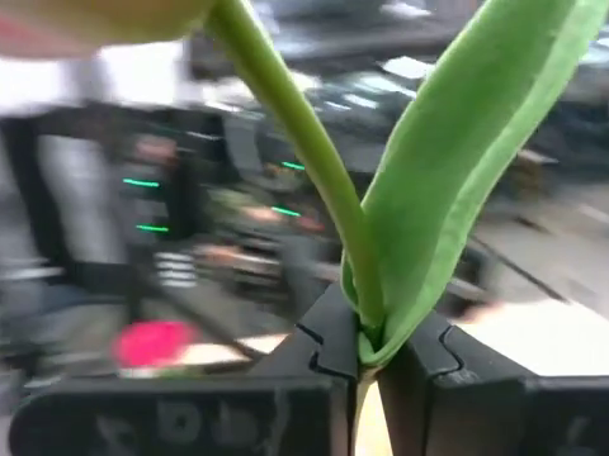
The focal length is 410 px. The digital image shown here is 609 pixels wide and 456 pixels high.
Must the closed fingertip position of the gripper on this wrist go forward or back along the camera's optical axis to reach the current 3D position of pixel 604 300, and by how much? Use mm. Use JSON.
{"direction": "forward", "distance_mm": 2329}

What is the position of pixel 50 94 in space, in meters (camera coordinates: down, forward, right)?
(-1.089, 3.464, -2.058)

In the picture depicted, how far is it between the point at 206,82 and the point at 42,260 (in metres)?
1.957

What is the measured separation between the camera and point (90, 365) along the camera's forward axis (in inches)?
107.06

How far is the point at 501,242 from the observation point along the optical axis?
12.163ft

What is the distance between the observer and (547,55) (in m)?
0.066

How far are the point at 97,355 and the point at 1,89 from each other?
235.3 cm

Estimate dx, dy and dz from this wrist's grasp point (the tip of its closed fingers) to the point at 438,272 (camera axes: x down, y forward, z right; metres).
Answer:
(-0.009, -0.034, 0.006)

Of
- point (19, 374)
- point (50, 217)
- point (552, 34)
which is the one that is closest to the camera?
point (552, 34)

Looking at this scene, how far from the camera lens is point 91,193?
3162 mm

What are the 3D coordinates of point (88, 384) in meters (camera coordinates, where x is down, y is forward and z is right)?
(0.013, 0.036, -0.018)

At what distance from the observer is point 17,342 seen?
2.682m

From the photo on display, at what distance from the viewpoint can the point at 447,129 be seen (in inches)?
2.93

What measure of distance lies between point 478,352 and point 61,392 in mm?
55

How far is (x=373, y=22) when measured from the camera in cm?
430.5

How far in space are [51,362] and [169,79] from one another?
8.034 feet

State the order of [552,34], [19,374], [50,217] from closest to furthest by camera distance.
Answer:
1. [552,34]
2. [19,374]
3. [50,217]

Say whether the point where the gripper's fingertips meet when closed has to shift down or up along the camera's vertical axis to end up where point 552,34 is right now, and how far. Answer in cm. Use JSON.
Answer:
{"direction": "up", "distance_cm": 5.0}

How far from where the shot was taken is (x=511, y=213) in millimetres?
4222

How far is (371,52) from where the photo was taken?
14.351ft

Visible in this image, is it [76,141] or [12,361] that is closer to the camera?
[12,361]

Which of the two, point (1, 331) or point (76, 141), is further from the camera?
point (76, 141)

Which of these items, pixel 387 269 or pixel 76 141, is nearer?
pixel 387 269

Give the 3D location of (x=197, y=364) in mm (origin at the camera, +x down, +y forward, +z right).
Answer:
(273, 845, -213)

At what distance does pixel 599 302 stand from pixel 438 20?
323.8 cm

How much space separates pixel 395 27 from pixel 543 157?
2076 mm

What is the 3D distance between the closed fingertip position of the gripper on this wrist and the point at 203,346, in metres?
0.883
